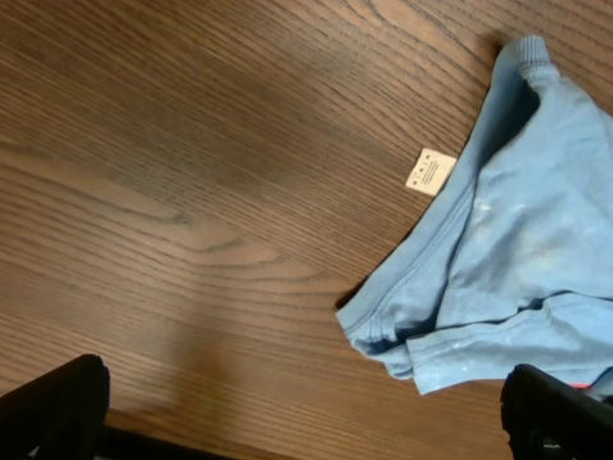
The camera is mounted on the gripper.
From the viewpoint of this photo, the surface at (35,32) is 20.9 cm away.
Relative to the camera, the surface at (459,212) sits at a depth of 27.0 cm.
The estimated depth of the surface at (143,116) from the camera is 23.1 cm.
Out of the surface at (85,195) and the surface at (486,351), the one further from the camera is the surface at (486,351).
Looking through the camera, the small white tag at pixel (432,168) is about 25.7 cm away.
